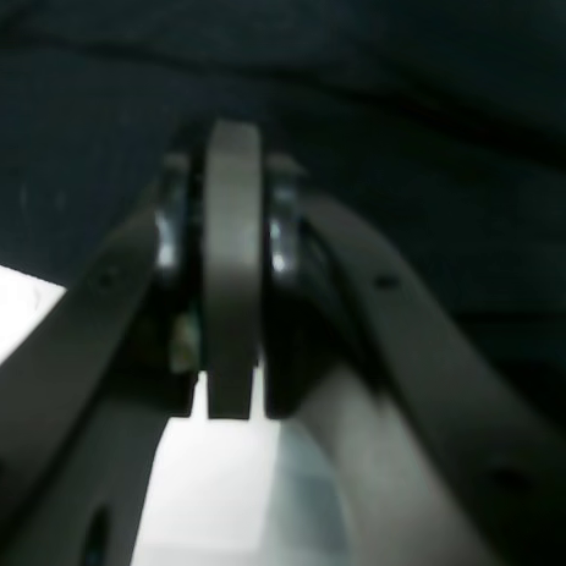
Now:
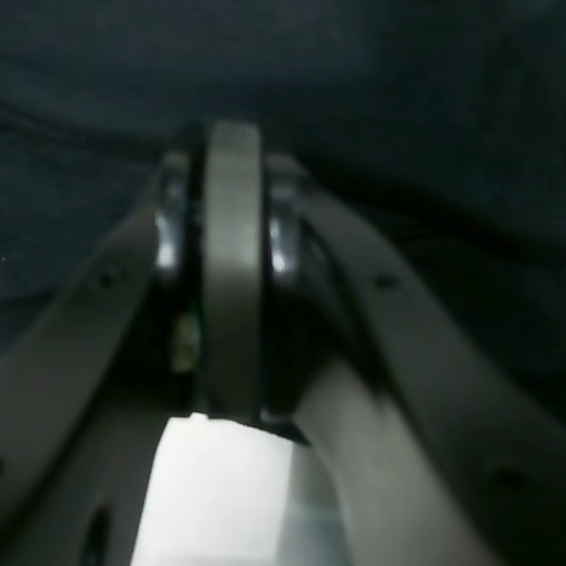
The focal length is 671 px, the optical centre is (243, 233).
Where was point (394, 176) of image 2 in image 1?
out of view
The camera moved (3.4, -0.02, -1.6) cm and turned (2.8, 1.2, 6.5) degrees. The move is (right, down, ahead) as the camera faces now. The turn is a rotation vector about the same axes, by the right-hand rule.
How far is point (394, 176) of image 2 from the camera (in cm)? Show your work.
Match in image 1: out of view, so can't triangulate
Depth ≈ 15.4 cm
